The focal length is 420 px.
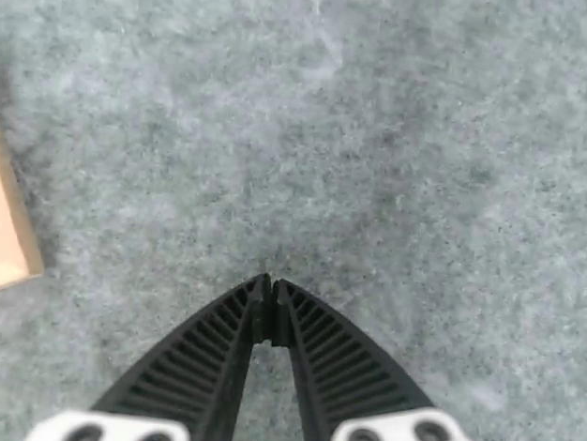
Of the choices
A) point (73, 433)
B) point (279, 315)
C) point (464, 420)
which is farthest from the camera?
point (464, 420)

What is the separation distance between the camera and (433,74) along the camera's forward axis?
149mm

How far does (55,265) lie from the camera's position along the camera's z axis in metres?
0.13

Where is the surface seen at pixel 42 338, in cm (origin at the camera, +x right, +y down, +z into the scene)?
(-7.5, 3.5, 12.9)

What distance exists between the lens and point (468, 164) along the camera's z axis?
147 mm

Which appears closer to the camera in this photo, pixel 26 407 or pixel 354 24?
pixel 26 407

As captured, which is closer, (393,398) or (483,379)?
(393,398)

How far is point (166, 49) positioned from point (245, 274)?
78 millimetres

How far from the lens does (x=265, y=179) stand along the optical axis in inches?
5.48

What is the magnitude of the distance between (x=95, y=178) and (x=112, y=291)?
1.40 inches

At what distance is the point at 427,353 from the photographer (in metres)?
0.14

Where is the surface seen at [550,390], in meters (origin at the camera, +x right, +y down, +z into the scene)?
(0.087, 0.058, 0.141)

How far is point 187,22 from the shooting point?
0.14 metres

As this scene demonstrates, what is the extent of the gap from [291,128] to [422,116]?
46 mm

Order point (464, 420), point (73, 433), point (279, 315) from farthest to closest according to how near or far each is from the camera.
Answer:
point (464, 420) > point (279, 315) > point (73, 433)

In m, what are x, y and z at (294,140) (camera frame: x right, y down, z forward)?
(0.000, -0.027, 0.141)

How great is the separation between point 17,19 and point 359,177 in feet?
0.40

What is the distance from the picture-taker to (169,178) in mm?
136

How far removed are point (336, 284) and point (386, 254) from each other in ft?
0.07

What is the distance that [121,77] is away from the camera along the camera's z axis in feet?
0.46

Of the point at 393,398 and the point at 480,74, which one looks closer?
the point at 393,398

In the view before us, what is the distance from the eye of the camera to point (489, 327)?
141 mm

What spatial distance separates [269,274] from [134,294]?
42mm
